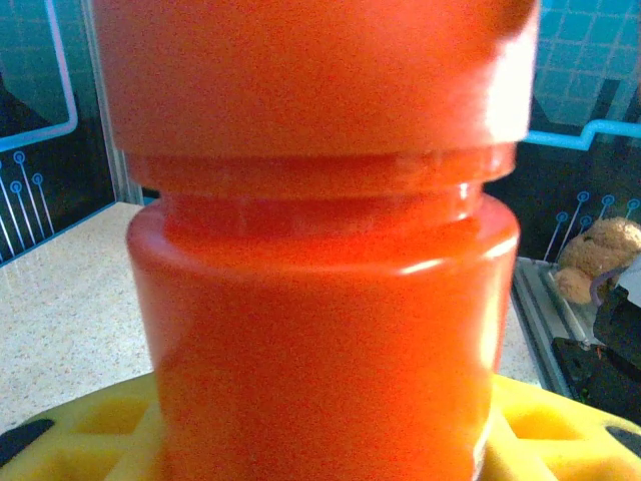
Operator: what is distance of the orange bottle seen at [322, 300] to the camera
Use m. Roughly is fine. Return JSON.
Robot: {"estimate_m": 0.04}
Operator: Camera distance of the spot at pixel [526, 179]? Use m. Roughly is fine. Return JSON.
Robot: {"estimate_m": 0.61}
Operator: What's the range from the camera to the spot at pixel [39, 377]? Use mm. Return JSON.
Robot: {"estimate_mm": 381}
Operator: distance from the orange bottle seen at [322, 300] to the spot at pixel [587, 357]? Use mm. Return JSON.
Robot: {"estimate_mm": 535}
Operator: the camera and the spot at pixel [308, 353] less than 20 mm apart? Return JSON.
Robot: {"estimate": false}
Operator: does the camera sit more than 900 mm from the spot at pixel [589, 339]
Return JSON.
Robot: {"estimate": false}
